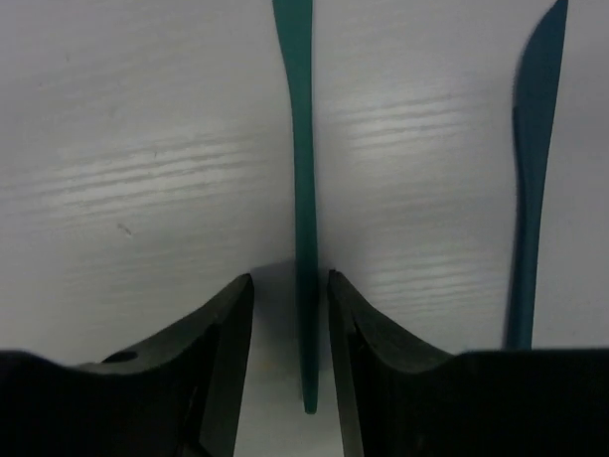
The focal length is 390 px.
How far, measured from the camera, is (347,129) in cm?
14.4

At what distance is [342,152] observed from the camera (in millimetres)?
146

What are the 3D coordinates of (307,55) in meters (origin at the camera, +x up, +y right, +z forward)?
(0.062, 0.001, 0.140)

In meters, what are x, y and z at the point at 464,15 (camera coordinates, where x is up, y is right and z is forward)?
(0.075, 0.056, 0.138)

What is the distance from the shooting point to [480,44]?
5.47 inches

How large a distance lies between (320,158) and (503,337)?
0.336ft

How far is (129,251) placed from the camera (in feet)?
0.502

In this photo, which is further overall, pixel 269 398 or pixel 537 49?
pixel 269 398

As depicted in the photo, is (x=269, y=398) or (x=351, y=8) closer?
(x=351, y=8)

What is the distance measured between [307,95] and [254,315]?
8.7cm

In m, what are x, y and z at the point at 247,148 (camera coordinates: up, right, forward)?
(0.030, -0.021, 0.146)

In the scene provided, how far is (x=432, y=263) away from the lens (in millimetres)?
152

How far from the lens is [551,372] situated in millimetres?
33

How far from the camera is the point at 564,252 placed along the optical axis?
0.151m

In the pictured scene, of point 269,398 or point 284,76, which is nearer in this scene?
point 284,76

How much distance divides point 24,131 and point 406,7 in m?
0.148

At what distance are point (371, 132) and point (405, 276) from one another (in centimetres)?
5.7

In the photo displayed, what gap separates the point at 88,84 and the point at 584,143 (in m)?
0.184

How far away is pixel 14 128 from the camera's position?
0.478 feet

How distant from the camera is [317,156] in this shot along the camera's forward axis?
0.480ft

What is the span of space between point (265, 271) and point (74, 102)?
0.095m
